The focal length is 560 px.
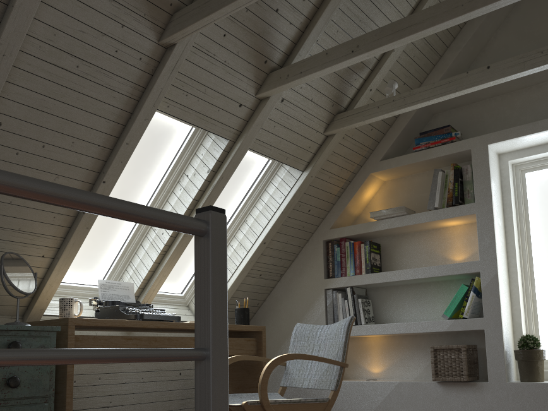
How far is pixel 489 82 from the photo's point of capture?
8.85ft

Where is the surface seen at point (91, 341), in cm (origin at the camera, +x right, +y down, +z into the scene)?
(-82, 61, 244)

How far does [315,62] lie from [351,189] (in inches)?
49.5

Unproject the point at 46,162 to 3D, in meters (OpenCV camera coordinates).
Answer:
(-0.94, -0.17, 2.35)

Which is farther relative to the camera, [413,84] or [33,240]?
[413,84]

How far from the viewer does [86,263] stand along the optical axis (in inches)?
123

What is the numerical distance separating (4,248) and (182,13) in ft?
4.11

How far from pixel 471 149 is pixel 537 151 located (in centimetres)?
37

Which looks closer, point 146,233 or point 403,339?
point 146,233

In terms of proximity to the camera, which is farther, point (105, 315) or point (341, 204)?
point (341, 204)

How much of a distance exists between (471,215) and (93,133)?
2.07 metres

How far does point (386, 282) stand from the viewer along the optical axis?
340cm

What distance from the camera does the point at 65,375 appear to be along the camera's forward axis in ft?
7.46

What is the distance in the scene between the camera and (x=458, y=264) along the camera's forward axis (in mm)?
3132

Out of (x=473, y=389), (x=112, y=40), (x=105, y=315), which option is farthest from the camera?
(x=473, y=389)

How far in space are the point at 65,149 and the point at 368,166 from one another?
195 cm

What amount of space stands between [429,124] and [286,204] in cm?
110

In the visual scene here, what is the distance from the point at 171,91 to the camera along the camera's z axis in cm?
250

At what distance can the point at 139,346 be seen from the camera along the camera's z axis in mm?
2634

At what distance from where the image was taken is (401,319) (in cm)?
349

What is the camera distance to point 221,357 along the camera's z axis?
0.72m

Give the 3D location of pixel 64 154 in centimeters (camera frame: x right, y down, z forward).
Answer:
(-87, -20, 238)

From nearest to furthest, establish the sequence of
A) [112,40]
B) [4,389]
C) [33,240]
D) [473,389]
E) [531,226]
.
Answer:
[4,389] → [112,40] → [33,240] → [473,389] → [531,226]
